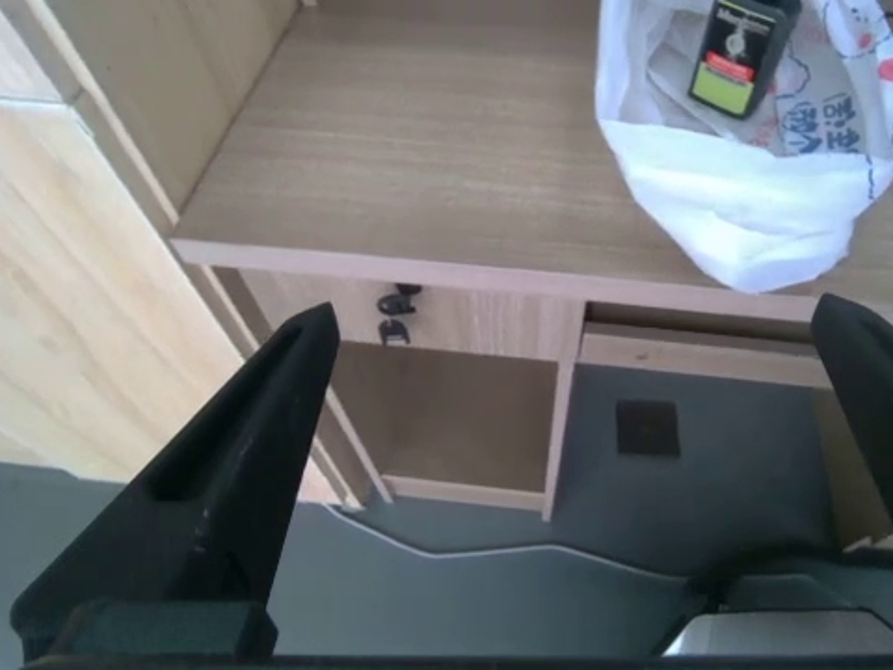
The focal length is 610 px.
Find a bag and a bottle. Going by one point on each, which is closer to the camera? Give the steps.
Bag: at (758, 187), depth ≈ 40.2 cm
Bottle: at (748, 28), depth ≈ 48.2 cm
Comparison: 40.2 < 48.2
Closer to the camera: bag
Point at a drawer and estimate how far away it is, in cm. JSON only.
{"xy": [467, 322], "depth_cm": 53.6}
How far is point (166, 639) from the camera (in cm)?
6.3
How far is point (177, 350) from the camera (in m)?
0.617
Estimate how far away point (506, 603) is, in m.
1.000
